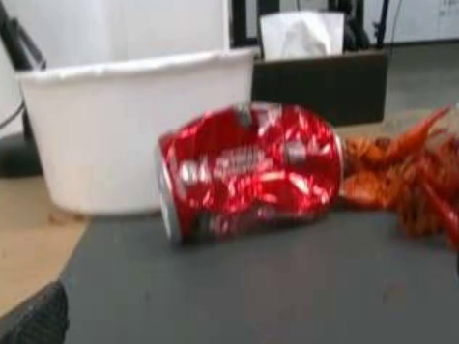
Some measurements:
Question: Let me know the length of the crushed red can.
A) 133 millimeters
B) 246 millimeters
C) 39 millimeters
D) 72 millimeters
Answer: A) 133 millimeters

